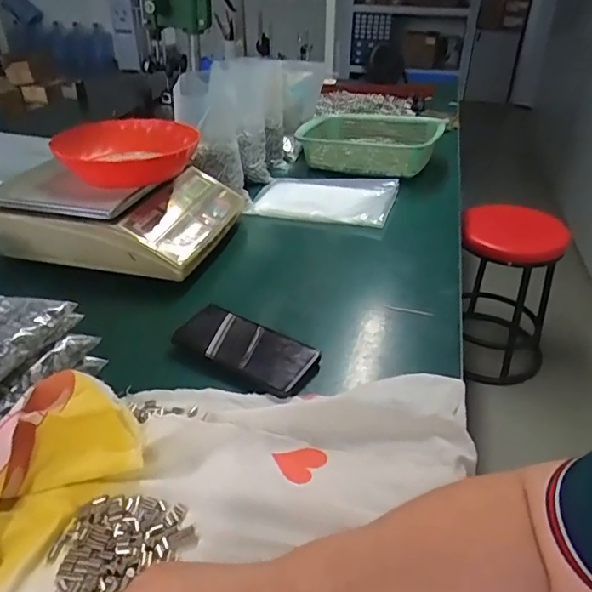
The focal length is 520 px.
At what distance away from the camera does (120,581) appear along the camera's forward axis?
1.209 ft

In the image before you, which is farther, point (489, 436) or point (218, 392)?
point (489, 436)

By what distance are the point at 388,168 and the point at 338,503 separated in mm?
767

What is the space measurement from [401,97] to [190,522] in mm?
1433

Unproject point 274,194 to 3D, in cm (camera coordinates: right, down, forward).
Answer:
(-4.2, -19.5, 99.3)

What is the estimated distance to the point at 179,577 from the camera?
0.868ft

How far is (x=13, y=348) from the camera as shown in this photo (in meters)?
0.457

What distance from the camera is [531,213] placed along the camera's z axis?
1.547m

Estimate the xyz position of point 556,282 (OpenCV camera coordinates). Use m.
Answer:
(0.820, -0.041, 1.627)

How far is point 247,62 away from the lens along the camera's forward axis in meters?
1.045

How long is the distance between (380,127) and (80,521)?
1.007 meters

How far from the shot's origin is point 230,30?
1762mm

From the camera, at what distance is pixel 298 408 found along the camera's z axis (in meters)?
0.479

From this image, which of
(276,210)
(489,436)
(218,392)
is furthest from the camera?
(489,436)

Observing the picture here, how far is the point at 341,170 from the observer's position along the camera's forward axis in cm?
109.3

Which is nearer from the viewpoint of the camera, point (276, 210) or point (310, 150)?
point (276, 210)

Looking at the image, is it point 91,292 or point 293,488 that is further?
point 91,292

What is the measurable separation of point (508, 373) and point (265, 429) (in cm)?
136.9

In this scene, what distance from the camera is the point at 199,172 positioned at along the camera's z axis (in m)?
0.867

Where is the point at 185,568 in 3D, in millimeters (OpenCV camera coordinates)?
(-58, 144, 272)

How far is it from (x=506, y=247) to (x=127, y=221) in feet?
3.632

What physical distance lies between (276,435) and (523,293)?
4.535ft

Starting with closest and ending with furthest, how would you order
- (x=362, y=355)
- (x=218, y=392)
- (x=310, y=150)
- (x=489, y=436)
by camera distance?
(x=218, y=392), (x=362, y=355), (x=310, y=150), (x=489, y=436)
